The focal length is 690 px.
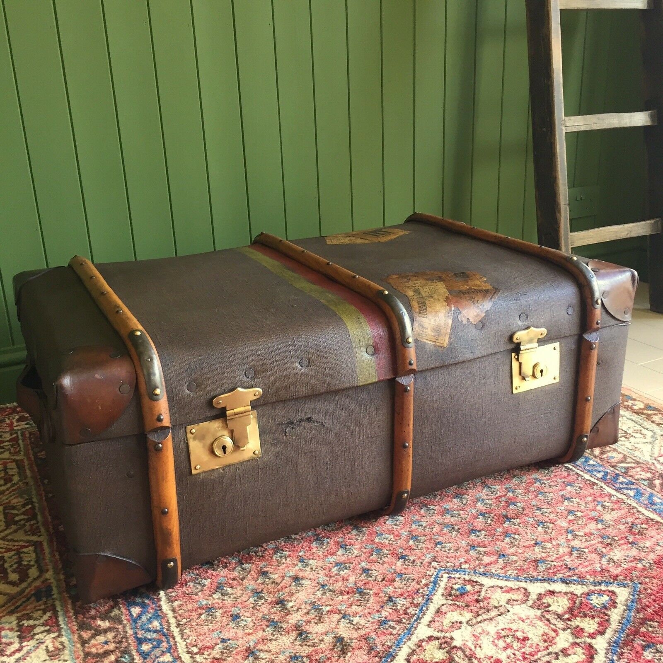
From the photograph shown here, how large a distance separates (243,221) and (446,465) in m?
1.15

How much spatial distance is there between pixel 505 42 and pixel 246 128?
3.39 feet

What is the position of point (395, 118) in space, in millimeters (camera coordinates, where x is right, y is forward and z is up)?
(216, 2365, 726)

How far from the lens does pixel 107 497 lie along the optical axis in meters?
1.11

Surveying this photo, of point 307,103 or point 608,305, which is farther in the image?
point 307,103

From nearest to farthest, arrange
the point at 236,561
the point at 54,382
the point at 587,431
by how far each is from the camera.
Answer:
1. the point at 54,382
2. the point at 236,561
3. the point at 587,431

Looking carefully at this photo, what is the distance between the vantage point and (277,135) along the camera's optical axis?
2.20 m

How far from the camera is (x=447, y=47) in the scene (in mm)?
2389

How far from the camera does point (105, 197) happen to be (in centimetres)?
202

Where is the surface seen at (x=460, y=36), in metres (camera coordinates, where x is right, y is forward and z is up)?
(0.45, 2.40, 1.02)

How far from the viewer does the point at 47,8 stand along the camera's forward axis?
1820mm

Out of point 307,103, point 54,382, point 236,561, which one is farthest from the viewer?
point 307,103

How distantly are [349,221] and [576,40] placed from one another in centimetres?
117

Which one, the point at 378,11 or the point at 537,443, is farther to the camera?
the point at 378,11

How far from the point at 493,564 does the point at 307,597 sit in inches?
13.6

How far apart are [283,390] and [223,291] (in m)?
0.31

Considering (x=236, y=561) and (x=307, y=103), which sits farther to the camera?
(x=307, y=103)

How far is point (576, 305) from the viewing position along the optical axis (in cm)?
146

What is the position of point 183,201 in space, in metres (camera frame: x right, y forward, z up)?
(-0.45, 2.12, 0.40)

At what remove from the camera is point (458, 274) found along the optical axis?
1464mm

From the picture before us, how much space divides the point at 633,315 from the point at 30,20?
7.34ft

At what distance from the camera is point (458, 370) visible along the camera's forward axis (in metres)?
1.37

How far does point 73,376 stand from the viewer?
105cm
